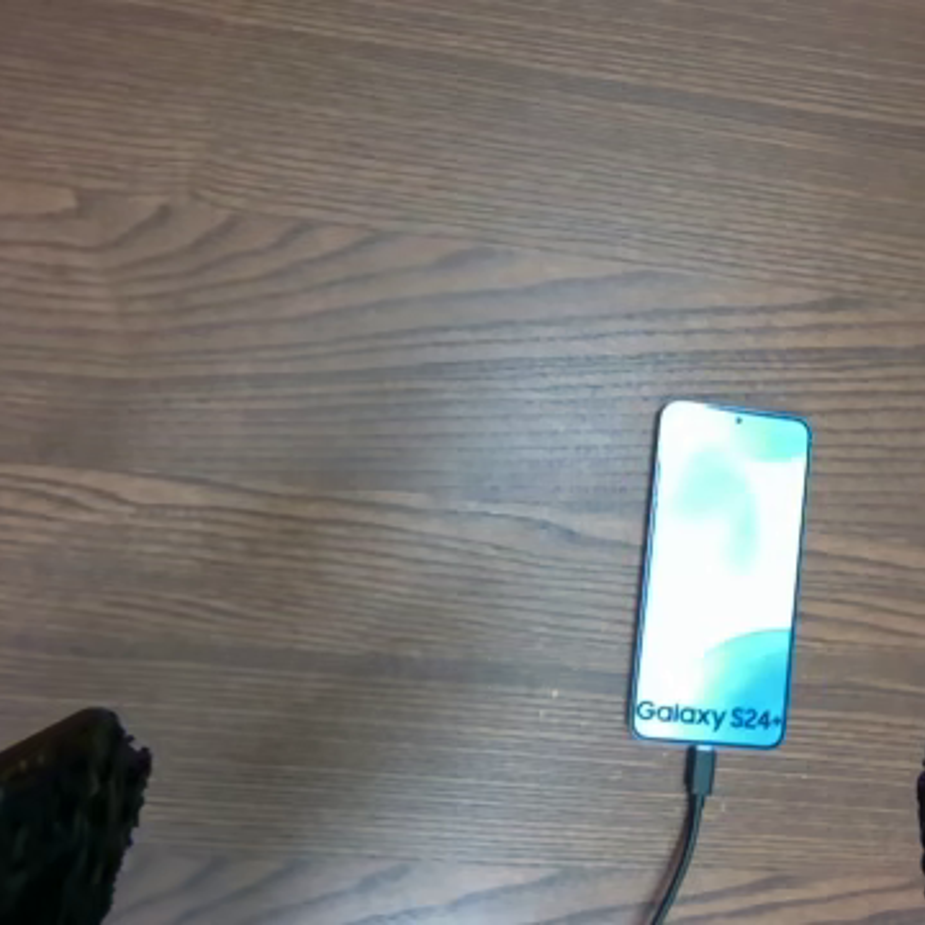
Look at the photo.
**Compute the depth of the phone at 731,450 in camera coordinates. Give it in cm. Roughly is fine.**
40

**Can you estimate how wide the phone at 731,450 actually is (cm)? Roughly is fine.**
7

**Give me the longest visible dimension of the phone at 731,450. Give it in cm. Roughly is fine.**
16

